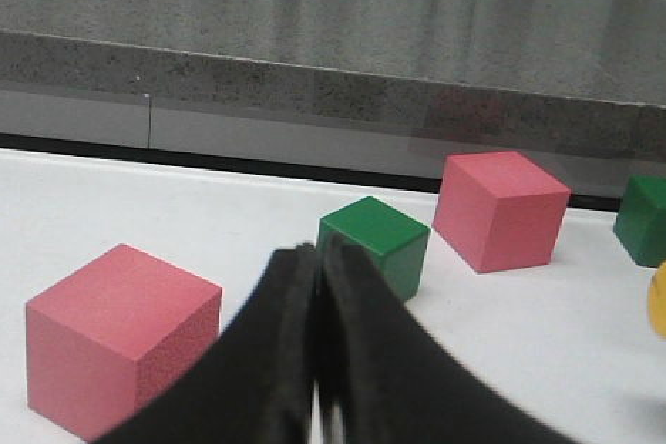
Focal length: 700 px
How far are the tips of the gripper jaws from the green cube located at (x=393, y=236)?
[A] 30 cm
[B] 3 cm
[C] 14 cm
[D] 6 cm
[A] 30 cm
Checking alignment with the pink cube located at (x=124, y=325): does the arm go left or right?
[A] left
[B] right
[A] left
Give the depth of the pink cube located at (x=124, y=325) relative to the camera.
[A] 59 cm
[B] 15 cm
[C] 30 cm
[C] 30 cm
